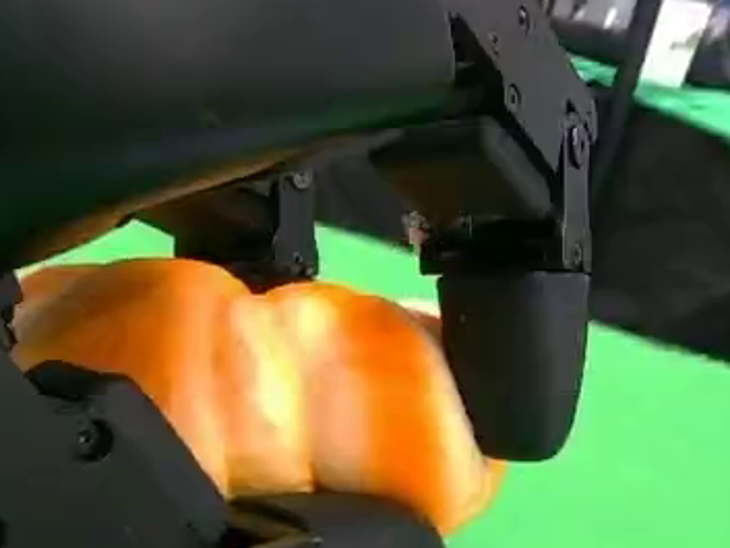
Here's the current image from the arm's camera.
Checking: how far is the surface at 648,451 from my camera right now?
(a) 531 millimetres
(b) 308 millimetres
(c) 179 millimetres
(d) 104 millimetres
(b) 308 millimetres
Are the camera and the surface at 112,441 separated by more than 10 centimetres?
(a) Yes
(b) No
(b) No
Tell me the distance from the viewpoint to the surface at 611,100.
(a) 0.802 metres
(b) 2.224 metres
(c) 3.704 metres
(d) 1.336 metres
(a) 0.802 metres
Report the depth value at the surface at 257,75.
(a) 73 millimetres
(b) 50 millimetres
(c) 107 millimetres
(a) 73 millimetres
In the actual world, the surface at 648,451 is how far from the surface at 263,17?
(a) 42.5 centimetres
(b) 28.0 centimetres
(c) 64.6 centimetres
(b) 28.0 centimetres
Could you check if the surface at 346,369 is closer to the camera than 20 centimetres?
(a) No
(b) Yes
(b) Yes
